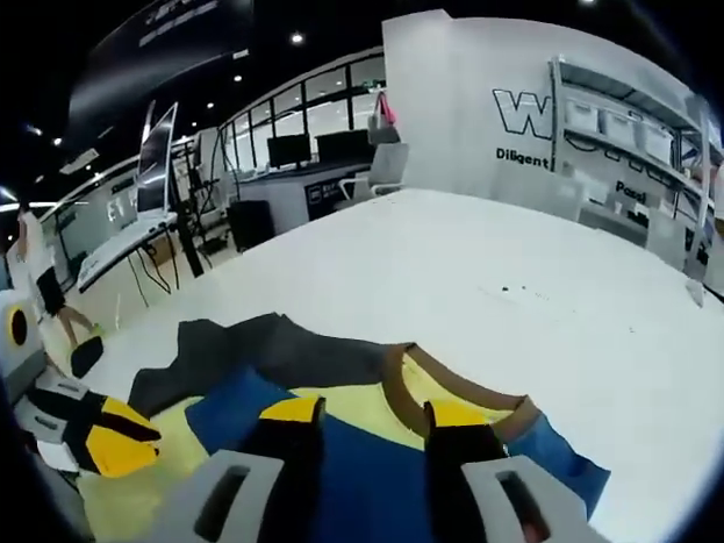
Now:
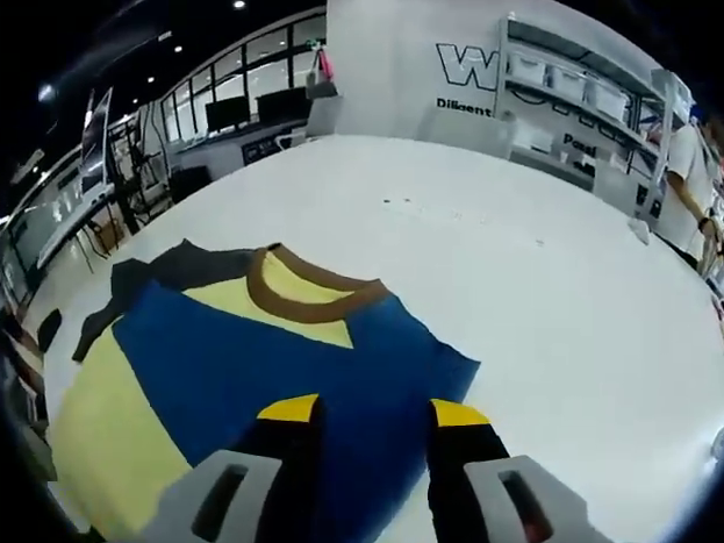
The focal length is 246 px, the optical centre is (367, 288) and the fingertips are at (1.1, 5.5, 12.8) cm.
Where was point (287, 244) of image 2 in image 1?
[422, 346]
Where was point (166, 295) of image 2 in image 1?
[271, 393]
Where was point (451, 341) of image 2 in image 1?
[584, 453]
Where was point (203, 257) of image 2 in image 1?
[311, 342]
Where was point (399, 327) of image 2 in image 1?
[549, 448]
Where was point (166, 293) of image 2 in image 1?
[268, 388]
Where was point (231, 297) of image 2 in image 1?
[366, 408]
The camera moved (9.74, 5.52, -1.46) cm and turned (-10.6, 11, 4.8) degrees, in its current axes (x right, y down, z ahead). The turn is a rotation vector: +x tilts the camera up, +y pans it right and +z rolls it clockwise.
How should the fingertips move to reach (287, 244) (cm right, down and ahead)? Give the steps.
Same point in image 1: (422, 346)
Lens distortion: small
Corrected for the turn = (422, 346) rotated by (10.6, -11, -4.8) degrees = (376, 296)
Parallax in x = 376 - 287 = 89 px
Pixels from centre = 376 - 367 = 9 px
Depth = (focal length * move right - pixels from centre * move ahead) / parallax = (246 * 9.74 - 9 * (-1.46)) / 89 = (2396.04 - (-13.14)) / 89 = 2409.18 / 89 = 27.1 cm
Right of the camera ≈ -9.3 cm
Down from the camera ≈ -5.1 cm
Offset = (right, down, depth) - fingertips = (-9.3, -5.1, 27.1) - (1.1, 5.5, 12.8) = (-10.4, -10.6, 14.3) cm
Would closing now pinch that exact spot? no
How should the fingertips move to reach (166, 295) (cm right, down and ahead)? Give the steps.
Same point in image 1: (271, 393)
Lens distortion: too large to triangulate
Estimated depth ≈ 19.0 cm
Right of the camera ≈ -20.7 cm
Down from the camera ≈ 0.8 cm
Offset = (right, down, depth) - fingertips = (-20.7, 0.8, 19.0) - (1.1, 5.5, 12.8) = (-21.8, -4.7, 6.2) cm
Would closing now pinch that exact spot? no
